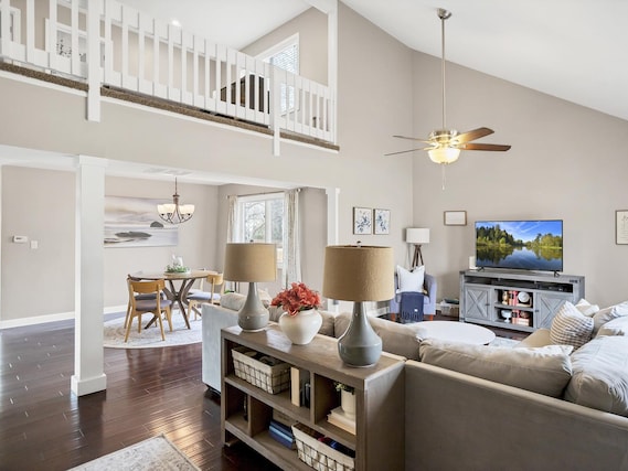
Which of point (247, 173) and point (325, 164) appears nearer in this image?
point (247, 173)

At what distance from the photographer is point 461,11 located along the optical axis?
158 inches

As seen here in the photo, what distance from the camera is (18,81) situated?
9.92 ft

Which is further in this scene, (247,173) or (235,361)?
(247,173)

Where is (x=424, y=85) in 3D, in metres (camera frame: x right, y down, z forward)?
(2.09, -2.83, 6.78)

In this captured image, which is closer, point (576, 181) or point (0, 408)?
point (0, 408)

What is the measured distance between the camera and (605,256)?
496 cm

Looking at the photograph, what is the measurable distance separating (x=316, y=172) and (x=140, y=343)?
3.32 m

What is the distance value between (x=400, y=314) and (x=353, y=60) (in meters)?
4.15

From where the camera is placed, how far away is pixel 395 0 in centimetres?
471

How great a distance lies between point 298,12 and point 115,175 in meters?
4.47

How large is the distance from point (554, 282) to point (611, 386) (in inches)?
173

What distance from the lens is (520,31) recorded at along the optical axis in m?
3.69

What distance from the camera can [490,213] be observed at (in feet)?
19.8

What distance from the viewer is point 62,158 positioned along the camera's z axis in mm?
3441

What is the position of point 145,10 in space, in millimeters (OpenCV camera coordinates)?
(-2752, -3679, 6039)

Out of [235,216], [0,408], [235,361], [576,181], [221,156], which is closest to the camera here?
[235,361]

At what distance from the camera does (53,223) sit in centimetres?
631

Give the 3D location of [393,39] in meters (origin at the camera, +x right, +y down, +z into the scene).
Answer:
(1.44, -3.55, 6.51)

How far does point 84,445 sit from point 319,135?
428 cm

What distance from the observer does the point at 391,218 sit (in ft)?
21.5

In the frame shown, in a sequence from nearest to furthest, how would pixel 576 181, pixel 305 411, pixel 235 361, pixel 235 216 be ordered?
1. pixel 305 411
2. pixel 235 361
3. pixel 576 181
4. pixel 235 216

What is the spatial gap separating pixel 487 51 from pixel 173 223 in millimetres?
6454
